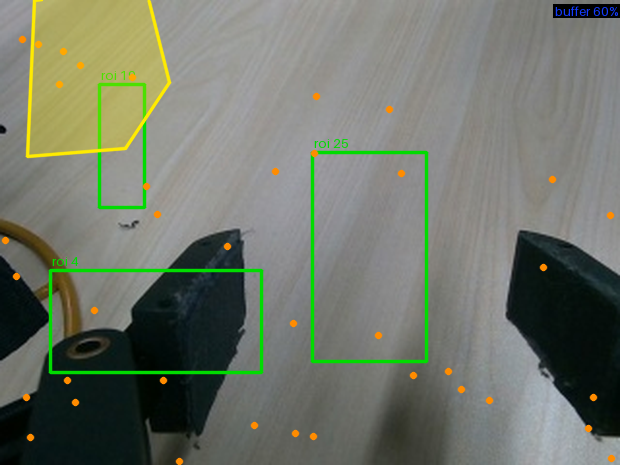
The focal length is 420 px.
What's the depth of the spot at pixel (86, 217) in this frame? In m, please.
~0.185 metres

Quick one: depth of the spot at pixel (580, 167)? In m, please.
~0.168 metres

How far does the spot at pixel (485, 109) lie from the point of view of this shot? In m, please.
~0.192 metres

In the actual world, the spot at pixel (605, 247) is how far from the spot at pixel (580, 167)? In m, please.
~0.039 metres

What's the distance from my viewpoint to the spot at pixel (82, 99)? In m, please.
~0.229 metres

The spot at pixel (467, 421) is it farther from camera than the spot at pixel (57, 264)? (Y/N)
N

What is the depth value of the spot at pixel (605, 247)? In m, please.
~0.148 metres

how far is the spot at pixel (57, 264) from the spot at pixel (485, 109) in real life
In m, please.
~0.195 metres

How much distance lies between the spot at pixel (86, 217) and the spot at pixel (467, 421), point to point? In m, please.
~0.168 metres

